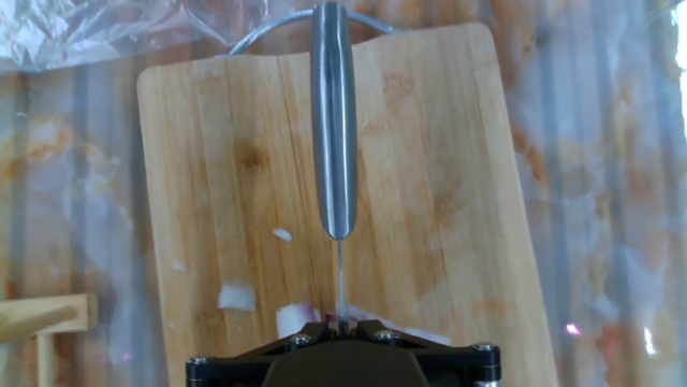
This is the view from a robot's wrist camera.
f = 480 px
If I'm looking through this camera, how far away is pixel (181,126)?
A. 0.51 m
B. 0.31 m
B
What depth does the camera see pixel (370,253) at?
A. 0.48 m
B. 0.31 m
B
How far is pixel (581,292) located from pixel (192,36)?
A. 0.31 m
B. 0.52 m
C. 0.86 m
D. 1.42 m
A
